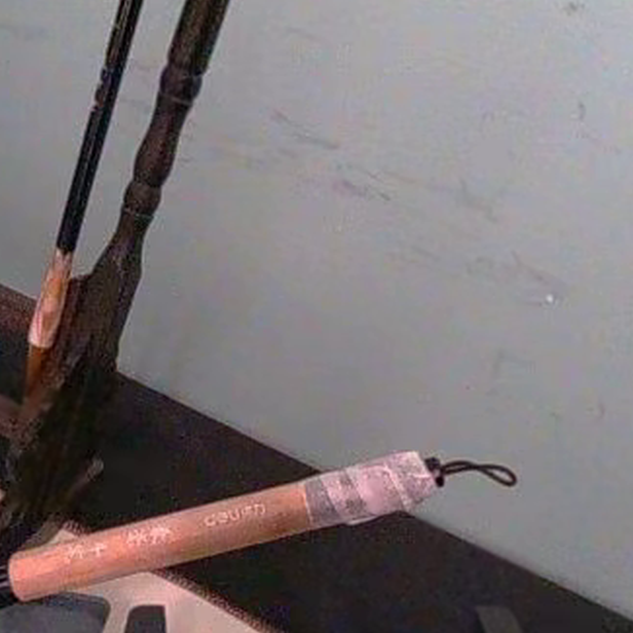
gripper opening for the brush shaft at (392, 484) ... 0.5 in
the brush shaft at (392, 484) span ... 4.5 in
